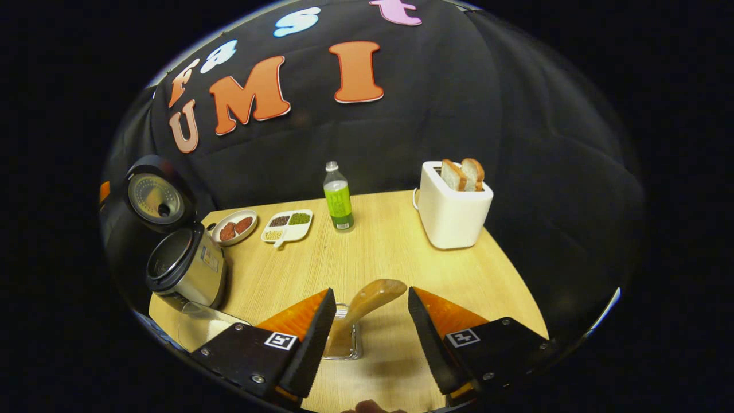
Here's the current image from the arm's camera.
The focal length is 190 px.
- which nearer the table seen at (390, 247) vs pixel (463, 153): The table seen at (390, 247)
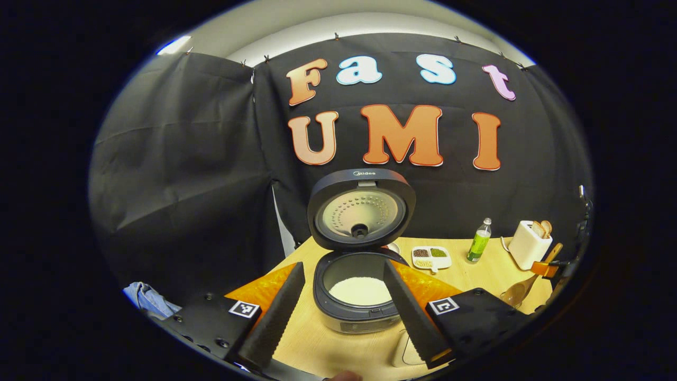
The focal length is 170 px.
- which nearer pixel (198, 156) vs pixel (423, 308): Pixel (423, 308)
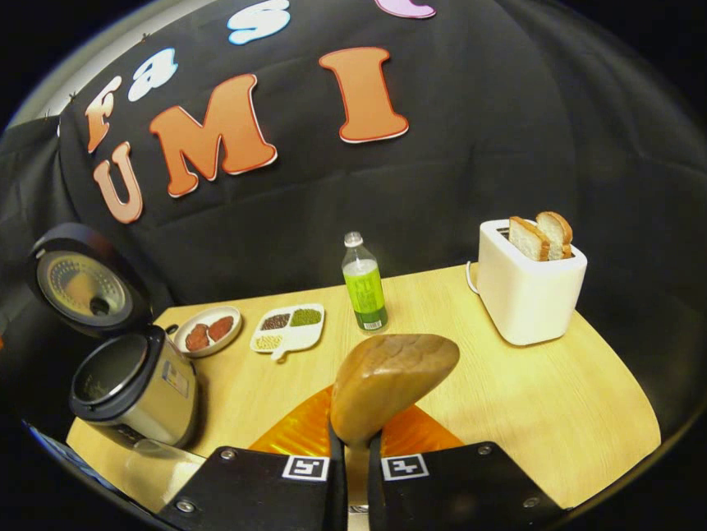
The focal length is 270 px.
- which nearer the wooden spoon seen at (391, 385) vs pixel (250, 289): The wooden spoon seen at (391, 385)
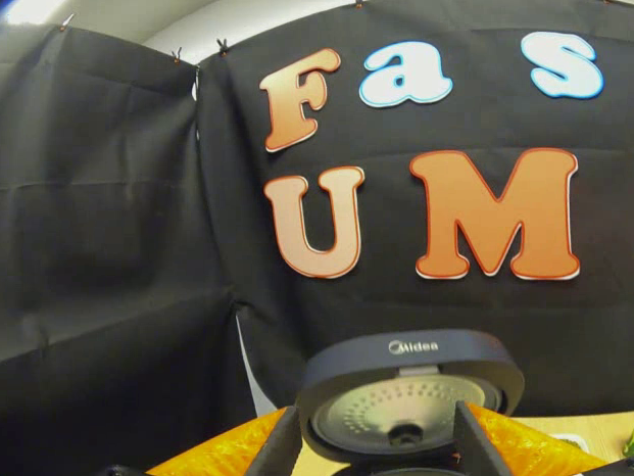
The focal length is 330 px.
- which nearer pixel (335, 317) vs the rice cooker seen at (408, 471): The rice cooker seen at (408, 471)
